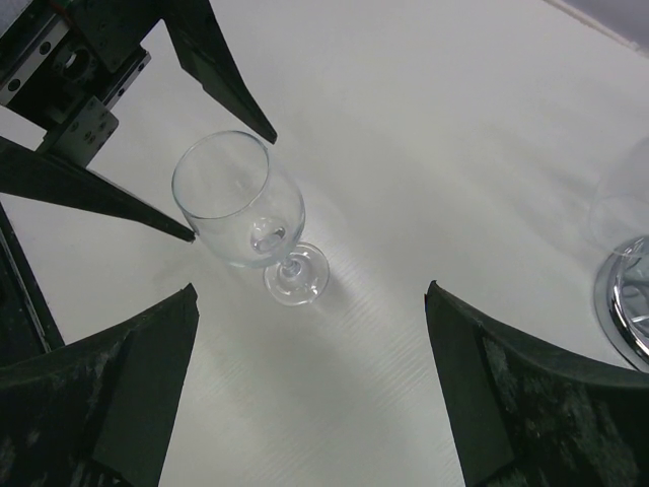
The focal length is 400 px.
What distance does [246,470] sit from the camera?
35.3cm

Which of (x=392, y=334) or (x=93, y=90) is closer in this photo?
(x=93, y=90)

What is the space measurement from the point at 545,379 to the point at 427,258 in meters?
0.34

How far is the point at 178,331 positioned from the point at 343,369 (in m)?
0.26

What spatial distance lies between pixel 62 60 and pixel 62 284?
35.8 cm

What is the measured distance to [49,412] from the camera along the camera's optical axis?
0.230 ft

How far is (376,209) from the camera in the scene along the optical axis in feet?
1.41

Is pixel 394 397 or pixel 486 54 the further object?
pixel 486 54

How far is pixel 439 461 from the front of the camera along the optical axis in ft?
1.09

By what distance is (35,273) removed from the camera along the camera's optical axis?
1.540ft

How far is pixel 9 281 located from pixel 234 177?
14.97 inches

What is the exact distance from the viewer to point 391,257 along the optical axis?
405mm

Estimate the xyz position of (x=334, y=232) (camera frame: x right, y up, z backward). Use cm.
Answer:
(0.7, 1.4, -42.6)

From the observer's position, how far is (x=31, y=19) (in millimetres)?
162

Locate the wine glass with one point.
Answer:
[240, 199]

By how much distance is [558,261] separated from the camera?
37.7cm

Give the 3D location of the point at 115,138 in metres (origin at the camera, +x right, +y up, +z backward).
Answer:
(-0.284, 0.143, -0.528)

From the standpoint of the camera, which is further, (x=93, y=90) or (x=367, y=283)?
(x=367, y=283)
